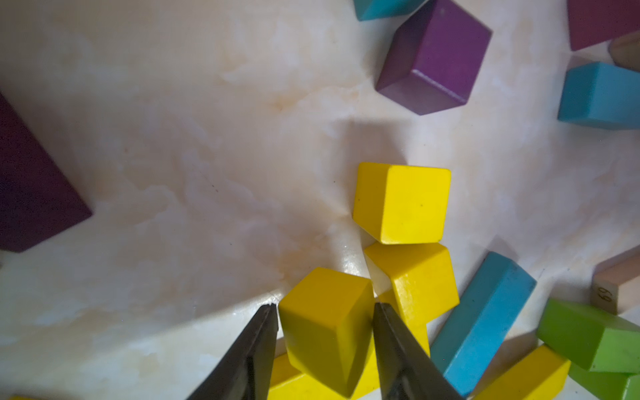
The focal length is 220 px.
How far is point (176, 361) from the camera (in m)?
0.105
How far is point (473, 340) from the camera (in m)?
0.133
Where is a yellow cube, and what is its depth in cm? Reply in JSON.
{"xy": [401, 193], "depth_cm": 8.9}
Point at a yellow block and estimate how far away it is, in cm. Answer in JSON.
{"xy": [534, 381], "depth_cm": 14.6}
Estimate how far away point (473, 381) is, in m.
0.138
